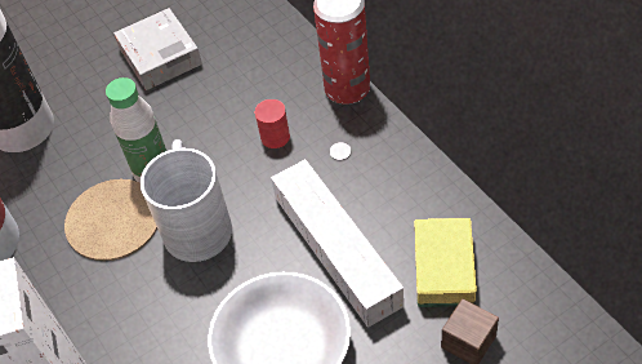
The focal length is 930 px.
What distance is the box at pixel (x=157, y=48) from the camera at?

110.6 cm

How far off is the sponge at pixel (x=444, y=262) from whoever took this picture?

89.4 cm

50 cm — is the coaster at pixel (x=110, y=221) closer than that to the camera?

No

Find the depth of the surface at (x=13, y=291).

69.8 cm

Tell me how far into the scene the block at pixel (x=469, y=332) sits, measured from the camera.

83.7 cm

closer to camera: the surface at (x=187, y=111) or the surface at (x=371, y=316)?

The surface at (x=371, y=316)

